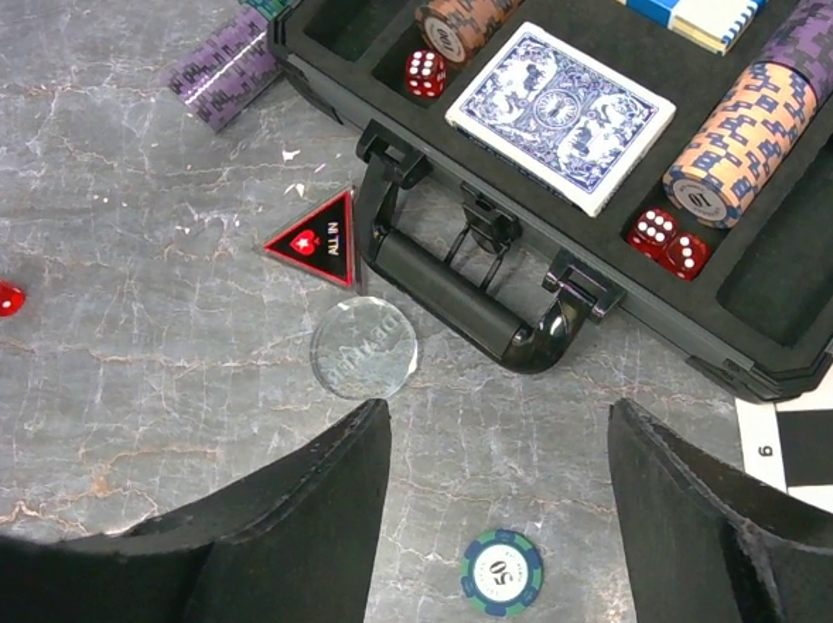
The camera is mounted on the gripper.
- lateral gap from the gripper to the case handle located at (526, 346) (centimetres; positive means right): 1.2
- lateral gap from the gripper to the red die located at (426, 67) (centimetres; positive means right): -4.0
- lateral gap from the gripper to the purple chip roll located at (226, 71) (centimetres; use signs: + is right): -15.8
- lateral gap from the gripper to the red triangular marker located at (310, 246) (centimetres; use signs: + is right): -10.8
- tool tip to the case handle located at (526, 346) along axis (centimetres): 10.6
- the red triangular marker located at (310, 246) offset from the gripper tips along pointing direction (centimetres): 17.7
